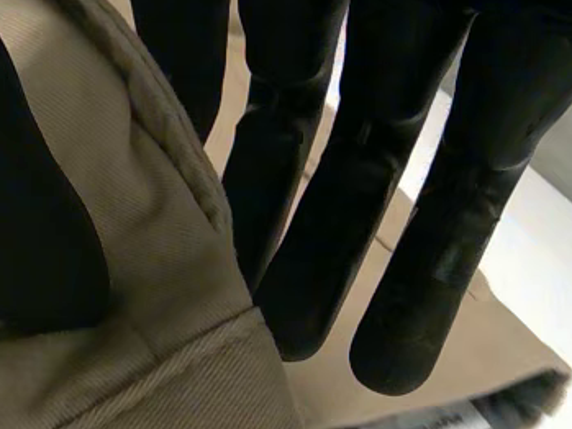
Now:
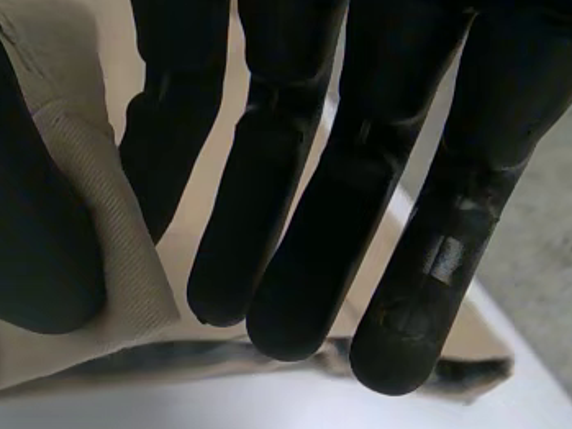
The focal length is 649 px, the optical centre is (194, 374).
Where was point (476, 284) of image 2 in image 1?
[554, 191]
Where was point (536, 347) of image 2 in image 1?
out of view
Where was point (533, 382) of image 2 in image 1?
out of view
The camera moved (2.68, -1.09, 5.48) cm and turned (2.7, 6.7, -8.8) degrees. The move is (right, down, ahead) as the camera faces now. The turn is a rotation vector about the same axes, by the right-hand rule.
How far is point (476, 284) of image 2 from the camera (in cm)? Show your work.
Same point in image 1: (554, 191)
Lens distortion: small
Without the rotation = (554, 191) rotated by (-2.7, -6.7, 8.8) degrees = (477, 280)
Shift in y = 280 − 284 = -4 px, too small to triangulate
Depth ≈ 57.8 cm
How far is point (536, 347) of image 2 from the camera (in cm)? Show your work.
Same point in image 1: out of view, so can't triangulate
Depth ≈ 56.5 cm
